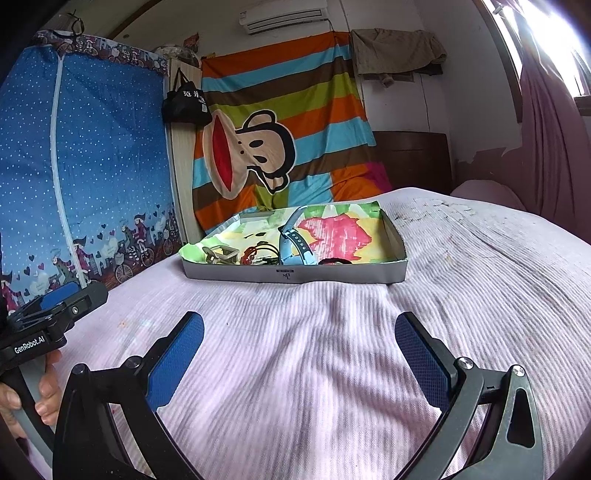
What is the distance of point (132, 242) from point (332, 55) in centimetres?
193.0

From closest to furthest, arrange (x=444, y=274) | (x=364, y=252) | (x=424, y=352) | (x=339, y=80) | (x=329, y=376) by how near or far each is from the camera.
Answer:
(x=424, y=352), (x=329, y=376), (x=444, y=274), (x=364, y=252), (x=339, y=80)

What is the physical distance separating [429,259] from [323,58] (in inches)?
74.31

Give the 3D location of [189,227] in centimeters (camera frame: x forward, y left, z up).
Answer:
(142.3, 73.1, 14.6)

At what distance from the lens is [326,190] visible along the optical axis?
1345 mm

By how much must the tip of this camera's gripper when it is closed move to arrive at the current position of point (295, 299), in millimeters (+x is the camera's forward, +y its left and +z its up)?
(137, 3, -23)

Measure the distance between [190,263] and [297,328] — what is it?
0.684 feet

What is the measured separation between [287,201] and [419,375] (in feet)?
4.401

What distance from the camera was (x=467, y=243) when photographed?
286 millimetres

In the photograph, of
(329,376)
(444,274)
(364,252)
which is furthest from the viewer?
(364,252)

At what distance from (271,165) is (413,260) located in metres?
1.388

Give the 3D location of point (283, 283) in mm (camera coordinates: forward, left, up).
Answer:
(313, 19, -48)

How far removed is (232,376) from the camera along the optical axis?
0.178 m

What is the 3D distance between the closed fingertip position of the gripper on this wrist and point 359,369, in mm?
88

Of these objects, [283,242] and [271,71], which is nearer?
[283,242]

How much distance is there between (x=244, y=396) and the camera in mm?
158

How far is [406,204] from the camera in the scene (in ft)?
1.592

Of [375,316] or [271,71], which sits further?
[271,71]

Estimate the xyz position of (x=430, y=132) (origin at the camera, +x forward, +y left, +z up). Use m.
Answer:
(1.378, -1.043, 0.909)

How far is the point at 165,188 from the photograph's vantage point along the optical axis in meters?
1.111

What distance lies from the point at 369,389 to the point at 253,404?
93 millimetres

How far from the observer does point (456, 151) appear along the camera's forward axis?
1.312m

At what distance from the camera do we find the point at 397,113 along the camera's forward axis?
141.8 cm

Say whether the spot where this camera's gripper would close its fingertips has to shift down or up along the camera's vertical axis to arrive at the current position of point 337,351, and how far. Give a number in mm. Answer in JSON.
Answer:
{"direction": "down", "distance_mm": 56}

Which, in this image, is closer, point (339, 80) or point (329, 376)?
point (329, 376)

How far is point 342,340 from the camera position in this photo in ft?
0.644

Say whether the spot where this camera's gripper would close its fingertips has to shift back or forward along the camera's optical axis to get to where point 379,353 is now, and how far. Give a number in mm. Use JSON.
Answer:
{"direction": "forward", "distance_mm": 43}
